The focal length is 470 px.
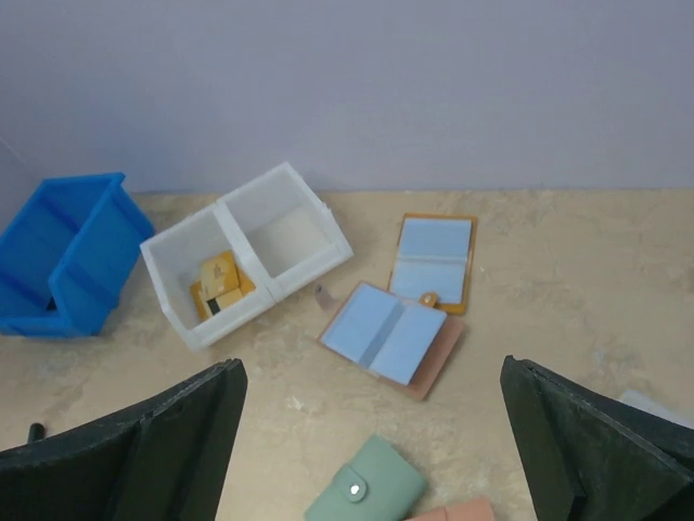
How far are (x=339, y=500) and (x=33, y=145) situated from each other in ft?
2.722

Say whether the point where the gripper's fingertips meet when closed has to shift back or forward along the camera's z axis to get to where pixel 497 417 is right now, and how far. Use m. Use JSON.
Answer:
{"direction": "forward", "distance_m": 0.339}

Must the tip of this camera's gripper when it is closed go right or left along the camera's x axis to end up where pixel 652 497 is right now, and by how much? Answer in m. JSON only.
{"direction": "right", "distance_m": 0.037}

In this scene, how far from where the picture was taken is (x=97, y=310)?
70.4 centimetres

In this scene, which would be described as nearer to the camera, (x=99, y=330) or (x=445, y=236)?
(x=445, y=236)

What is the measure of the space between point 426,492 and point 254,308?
304mm

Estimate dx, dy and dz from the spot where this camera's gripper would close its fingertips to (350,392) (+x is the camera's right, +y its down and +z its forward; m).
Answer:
(-0.003, 0.116, 0.402)

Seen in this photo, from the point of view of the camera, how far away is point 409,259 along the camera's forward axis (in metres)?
0.632

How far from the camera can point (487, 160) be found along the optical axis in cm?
64.7

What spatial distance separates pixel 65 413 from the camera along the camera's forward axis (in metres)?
0.636

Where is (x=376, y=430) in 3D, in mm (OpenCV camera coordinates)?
(33, 186, 511)

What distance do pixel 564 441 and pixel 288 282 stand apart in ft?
1.771

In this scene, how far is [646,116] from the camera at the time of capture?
1.751ft

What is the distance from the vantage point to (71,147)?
858 mm

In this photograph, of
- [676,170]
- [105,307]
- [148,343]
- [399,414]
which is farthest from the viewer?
[105,307]

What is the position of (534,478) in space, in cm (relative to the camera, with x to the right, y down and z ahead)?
(4.8, 5.6, 11.7)

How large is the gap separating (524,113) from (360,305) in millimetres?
317

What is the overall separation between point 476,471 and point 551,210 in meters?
0.363

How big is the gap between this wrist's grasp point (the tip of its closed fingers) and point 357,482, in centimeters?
35.6

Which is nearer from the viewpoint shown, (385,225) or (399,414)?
(399,414)

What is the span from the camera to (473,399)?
502mm

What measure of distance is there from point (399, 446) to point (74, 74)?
0.694 m

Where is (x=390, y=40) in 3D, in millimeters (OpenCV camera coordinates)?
(52, -257, 549)

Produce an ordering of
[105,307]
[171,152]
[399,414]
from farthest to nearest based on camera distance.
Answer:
1. [171,152]
2. [105,307]
3. [399,414]

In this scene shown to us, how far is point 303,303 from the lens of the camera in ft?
2.112

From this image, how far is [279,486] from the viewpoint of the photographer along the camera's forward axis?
50.3cm

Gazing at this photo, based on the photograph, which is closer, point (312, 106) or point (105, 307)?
point (312, 106)
